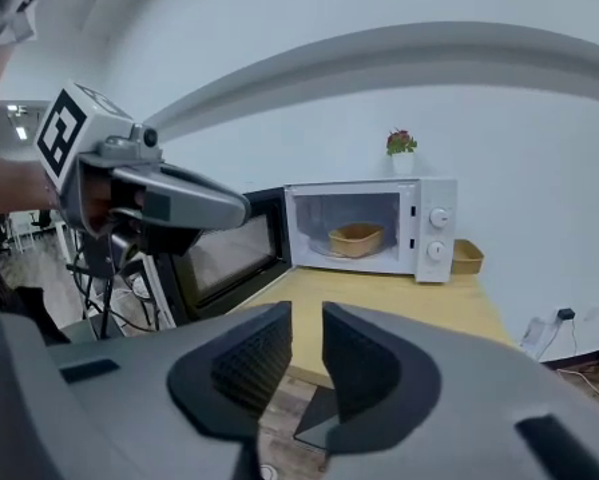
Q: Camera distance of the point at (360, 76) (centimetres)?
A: 62.0 cm
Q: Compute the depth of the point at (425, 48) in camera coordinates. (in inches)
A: 18.5 in
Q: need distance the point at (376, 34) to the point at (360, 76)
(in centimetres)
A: 18.8 cm
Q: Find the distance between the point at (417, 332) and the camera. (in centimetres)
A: 7.5 cm
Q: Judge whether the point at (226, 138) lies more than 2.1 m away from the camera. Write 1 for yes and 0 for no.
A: 0
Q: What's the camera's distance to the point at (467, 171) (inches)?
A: 22.7 in
